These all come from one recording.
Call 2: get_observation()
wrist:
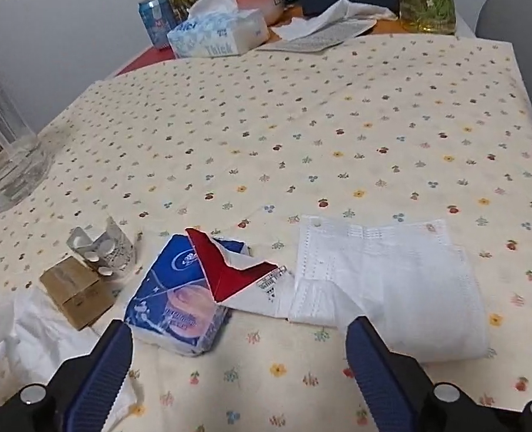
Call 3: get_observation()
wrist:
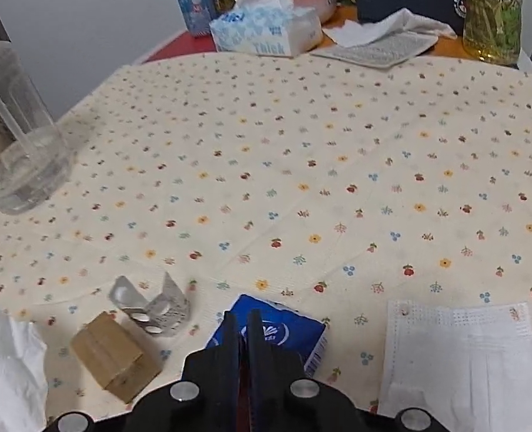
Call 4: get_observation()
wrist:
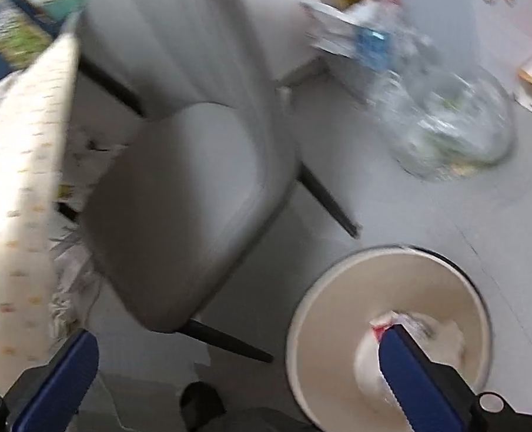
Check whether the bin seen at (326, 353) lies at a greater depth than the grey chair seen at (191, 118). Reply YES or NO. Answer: NO
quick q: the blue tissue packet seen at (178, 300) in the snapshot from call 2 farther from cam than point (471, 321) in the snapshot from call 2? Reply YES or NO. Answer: YES
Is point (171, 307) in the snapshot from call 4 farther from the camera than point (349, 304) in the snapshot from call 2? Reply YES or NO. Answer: YES
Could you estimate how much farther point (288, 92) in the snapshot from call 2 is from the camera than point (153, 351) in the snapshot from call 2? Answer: 7.2 inches
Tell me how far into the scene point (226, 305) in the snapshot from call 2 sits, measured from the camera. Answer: 7.3 inches
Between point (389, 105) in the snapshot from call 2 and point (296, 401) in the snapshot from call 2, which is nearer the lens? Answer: Point (296, 401) in the snapshot from call 2
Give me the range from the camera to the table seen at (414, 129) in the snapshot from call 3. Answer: 11.8 inches
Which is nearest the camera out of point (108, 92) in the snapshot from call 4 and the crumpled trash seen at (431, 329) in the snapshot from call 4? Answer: The crumpled trash seen at (431, 329) in the snapshot from call 4
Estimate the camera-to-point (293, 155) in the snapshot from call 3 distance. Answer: 12.0 inches
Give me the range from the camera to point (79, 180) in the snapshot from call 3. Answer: 13.6 inches
